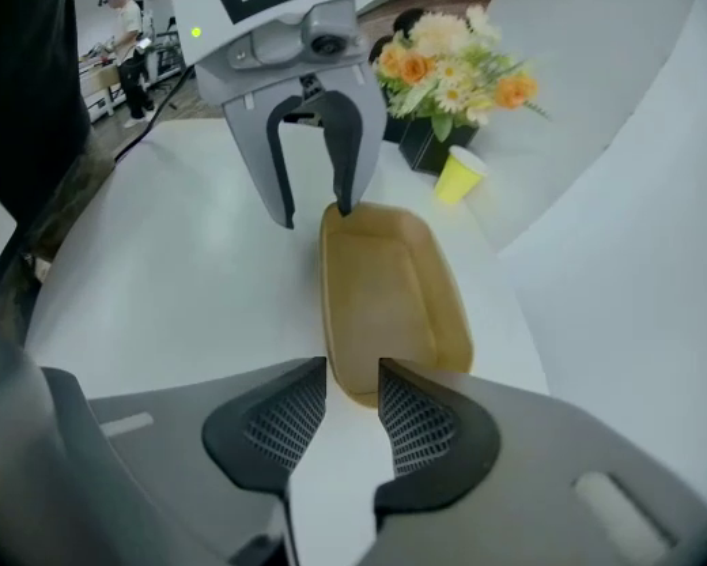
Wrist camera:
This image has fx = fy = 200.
(1) Tell me if the point at (230, 291) is farther away than the point at (394, 161).
1) Yes 2) No
Solution: 2
(2) Tell me if the point at (491, 240) is farther away than the point at (499, 314).
1) Yes 2) No
Solution: 1
(3) Tell me if the point at (196, 125) is farther away than the point at (340, 289).
1) No 2) Yes
Solution: 2
(4) Let me check the distance from the point at (196, 125) to the point at (394, 161).
1) 8 in 2) 15 in
Solution: 2
(5) what is distance of the point at (328, 233) to the camera
1) 9 in 2) 6 in
Solution: 1
